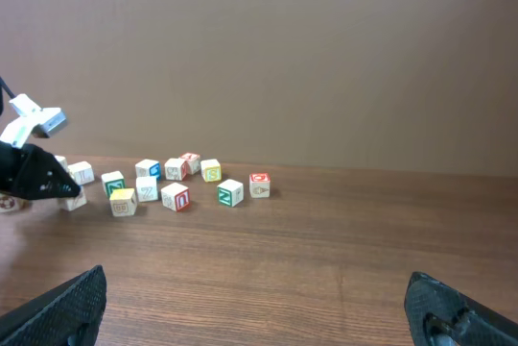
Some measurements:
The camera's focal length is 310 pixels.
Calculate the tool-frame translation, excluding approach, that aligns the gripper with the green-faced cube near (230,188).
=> It's 1.6 in left and 6.0 in down in the gripper's frame.
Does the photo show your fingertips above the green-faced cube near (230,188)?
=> No.
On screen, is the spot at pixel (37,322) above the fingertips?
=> No.
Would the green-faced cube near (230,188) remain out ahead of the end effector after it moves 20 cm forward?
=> yes
